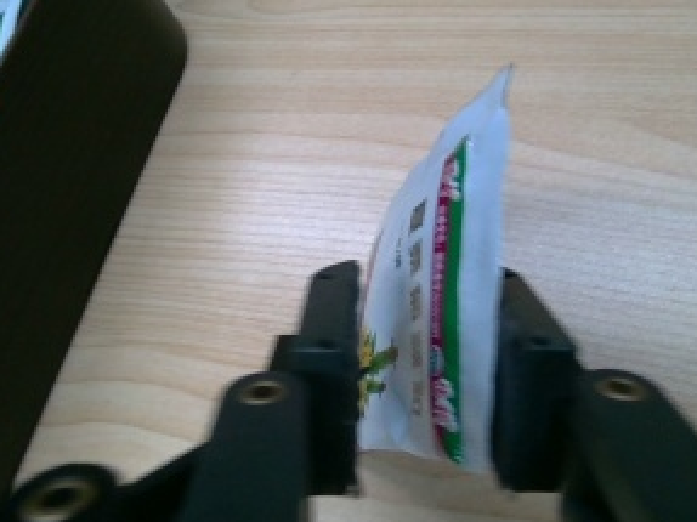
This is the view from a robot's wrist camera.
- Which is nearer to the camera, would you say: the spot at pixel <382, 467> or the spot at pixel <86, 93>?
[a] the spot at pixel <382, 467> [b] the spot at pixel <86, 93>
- a
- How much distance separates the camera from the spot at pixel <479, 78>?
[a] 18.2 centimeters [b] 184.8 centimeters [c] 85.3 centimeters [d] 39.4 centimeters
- a
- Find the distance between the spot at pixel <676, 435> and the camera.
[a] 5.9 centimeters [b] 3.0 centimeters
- a
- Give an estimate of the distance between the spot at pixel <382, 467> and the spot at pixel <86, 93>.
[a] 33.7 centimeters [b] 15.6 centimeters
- b
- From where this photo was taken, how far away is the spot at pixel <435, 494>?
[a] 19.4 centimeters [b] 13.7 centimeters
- b
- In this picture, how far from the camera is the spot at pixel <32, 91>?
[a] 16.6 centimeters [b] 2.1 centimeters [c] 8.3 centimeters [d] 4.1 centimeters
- a
